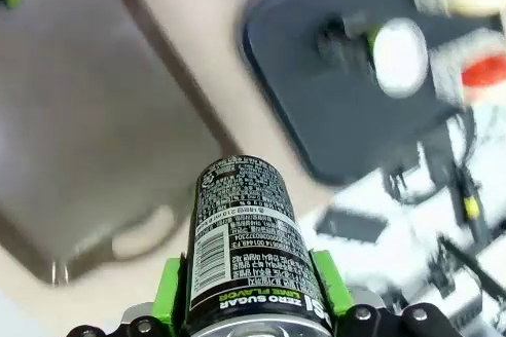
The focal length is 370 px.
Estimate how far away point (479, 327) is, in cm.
90.5
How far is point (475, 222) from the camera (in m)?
0.731
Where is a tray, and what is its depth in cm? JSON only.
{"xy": [349, 129], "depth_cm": 41.7}
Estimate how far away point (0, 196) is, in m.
0.355
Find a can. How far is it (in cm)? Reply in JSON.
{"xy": [257, 330], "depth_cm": 10.0}
